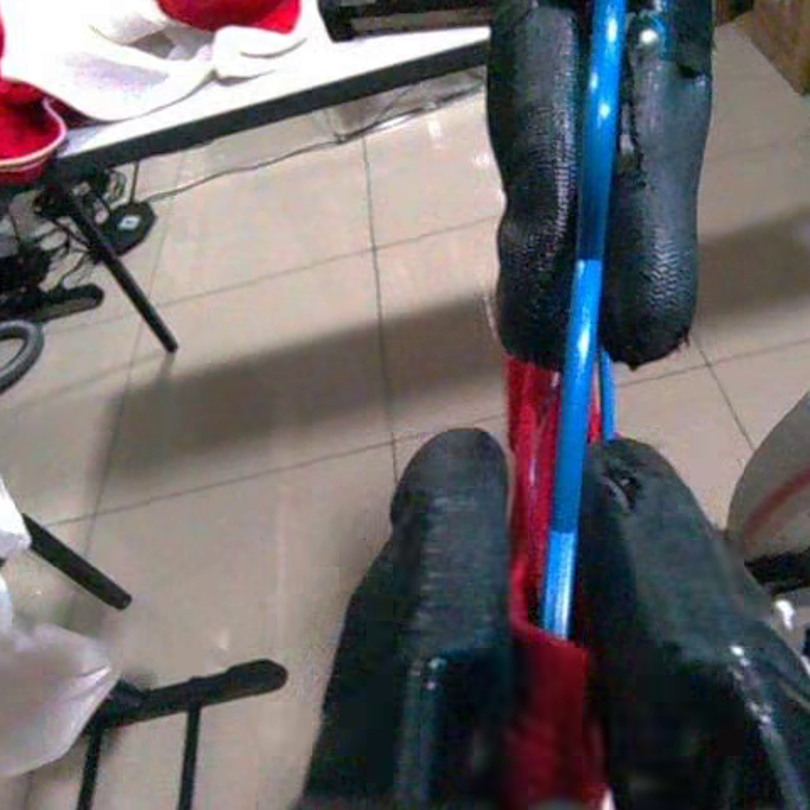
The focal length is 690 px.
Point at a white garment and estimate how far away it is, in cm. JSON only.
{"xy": [115, 59], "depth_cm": 49.8}
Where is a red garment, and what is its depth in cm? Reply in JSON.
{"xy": [554, 734], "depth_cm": 6.7}
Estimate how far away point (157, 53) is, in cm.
51.6
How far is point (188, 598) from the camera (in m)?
1.006
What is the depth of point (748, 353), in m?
1.075
